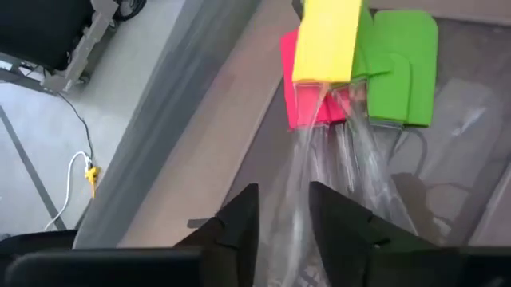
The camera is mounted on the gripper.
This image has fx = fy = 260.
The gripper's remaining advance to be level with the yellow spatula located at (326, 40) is 30 millimeters.
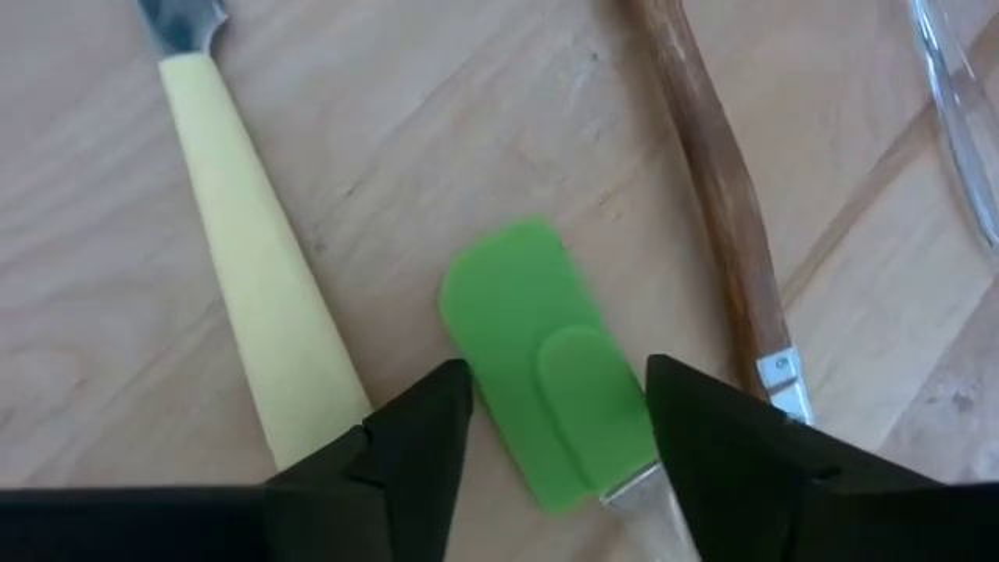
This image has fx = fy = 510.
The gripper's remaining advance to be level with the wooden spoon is 8 millimeters.
